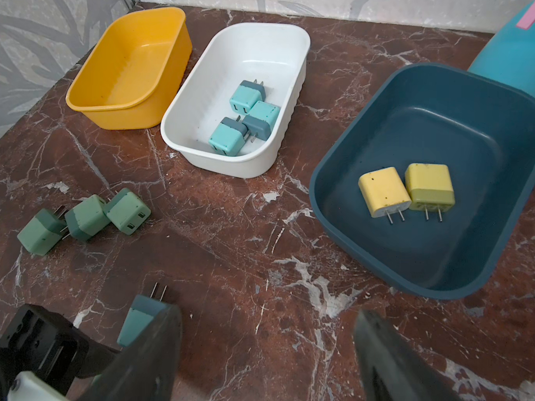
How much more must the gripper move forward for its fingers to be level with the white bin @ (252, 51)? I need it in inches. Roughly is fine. 17 in.
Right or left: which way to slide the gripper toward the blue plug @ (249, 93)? Left.
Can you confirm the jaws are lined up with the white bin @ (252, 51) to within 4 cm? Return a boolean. False
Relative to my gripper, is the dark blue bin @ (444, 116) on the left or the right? Right.
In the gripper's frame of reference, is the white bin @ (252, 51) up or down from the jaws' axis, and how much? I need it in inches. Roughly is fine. 2 in up.
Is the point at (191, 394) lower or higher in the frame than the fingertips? Lower.
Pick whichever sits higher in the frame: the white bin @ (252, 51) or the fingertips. The white bin @ (252, 51).
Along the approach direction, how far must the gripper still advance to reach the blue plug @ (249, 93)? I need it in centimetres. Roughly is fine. 35 cm.
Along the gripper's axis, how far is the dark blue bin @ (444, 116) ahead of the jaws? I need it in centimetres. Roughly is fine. 28 cm.
